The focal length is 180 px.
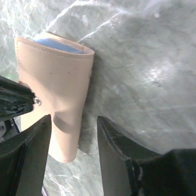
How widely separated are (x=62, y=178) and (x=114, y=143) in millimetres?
165

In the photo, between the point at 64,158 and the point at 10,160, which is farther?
the point at 64,158

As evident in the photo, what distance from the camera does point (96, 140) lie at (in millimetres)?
165

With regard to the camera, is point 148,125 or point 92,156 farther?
point 92,156

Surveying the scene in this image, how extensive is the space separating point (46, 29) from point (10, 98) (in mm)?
99

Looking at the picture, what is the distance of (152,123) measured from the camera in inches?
4.89

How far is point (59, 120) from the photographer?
0.148 meters

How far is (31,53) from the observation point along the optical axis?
0.404 ft

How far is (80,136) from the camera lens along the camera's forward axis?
7.00 inches

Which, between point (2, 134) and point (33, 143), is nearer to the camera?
point (33, 143)

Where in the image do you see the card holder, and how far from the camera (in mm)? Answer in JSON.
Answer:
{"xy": [59, 86], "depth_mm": 133}

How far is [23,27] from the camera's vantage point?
200 millimetres

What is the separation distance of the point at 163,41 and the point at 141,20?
0.019 m

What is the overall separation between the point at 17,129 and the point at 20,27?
0.555 ft

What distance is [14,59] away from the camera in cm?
23.5

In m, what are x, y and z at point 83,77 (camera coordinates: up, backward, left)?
(0.015, -0.135, 0.011)

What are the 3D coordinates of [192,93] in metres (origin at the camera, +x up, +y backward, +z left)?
(0.002, -0.104, -0.053)

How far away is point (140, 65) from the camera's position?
12.0cm
